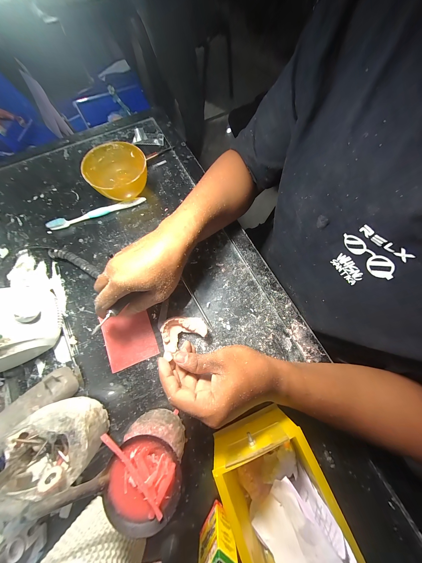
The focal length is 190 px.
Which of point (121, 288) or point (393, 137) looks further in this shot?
point (121, 288)

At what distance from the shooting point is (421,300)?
0.603 ft

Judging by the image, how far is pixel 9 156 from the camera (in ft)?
1.612

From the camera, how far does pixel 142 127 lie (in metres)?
0.455

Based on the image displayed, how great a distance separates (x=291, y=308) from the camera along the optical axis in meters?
0.335

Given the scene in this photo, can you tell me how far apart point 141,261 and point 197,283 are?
12.6cm

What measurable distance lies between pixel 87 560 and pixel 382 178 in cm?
42.7

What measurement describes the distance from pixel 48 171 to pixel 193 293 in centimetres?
41.7

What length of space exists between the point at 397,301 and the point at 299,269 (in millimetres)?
134

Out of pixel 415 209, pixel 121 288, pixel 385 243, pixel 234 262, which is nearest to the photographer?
pixel 415 209

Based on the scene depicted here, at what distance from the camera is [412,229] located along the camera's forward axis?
0.162 m

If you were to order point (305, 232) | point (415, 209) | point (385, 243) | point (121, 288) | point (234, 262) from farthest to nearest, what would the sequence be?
point (234, 262) → point (305, 232) → point (121, 288) → point (385, 243) → point (415, 209)

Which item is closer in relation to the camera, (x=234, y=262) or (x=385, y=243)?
(x=385, y=243)

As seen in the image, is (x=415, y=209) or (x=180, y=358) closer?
(x=415, y=209)

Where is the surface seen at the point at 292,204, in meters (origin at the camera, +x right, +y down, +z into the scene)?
(0.122, -0.114, 0.287)

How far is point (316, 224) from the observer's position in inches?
9.91

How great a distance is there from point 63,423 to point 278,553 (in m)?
0.278

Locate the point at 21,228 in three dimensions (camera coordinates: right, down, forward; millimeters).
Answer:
(-366, -102, 372)

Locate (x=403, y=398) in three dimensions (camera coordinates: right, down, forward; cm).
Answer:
(23.9, 14.5, 23.9)

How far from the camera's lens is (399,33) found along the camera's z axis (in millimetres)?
153

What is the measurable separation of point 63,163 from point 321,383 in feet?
2.046

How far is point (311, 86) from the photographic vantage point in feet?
0.692

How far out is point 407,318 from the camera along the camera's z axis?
0.198 metres
